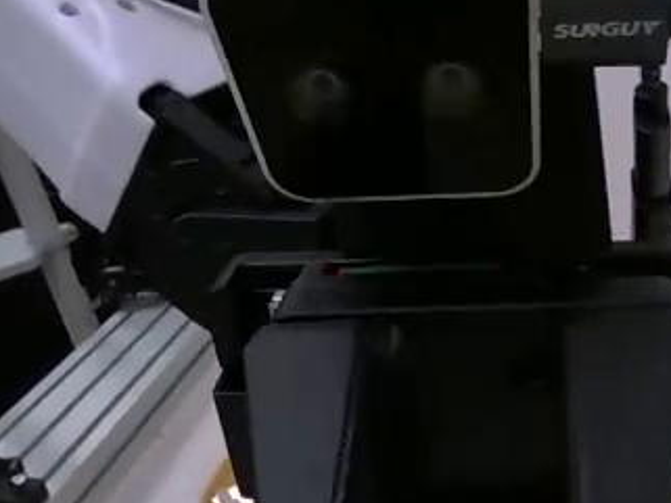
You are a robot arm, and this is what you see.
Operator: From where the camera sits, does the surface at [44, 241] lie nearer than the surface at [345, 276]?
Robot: No.
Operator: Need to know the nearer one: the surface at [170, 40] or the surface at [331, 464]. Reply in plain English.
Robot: Closer: the surface at [331, 464]
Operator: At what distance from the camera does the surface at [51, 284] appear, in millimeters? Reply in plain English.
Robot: 1271 mm, roughly.
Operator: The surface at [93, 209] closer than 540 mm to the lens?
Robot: Yes.
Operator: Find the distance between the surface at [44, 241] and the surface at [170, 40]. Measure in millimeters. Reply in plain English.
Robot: Roughly 1049 mm in a straight line.
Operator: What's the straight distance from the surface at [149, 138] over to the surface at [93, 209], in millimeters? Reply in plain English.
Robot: They're about 33 mm apart.
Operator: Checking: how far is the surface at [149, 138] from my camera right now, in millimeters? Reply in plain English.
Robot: It's 242 mm away.
